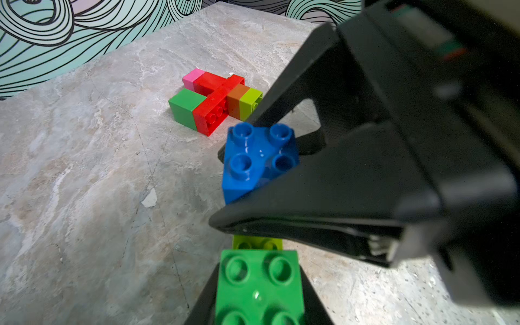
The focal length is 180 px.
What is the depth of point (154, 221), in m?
0.18
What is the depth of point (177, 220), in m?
0.18
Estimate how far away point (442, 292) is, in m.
0.15
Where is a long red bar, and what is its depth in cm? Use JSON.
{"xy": [215, 108], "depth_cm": 23.8}
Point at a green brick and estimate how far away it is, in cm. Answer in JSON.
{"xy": [258, 289], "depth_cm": 6.3}
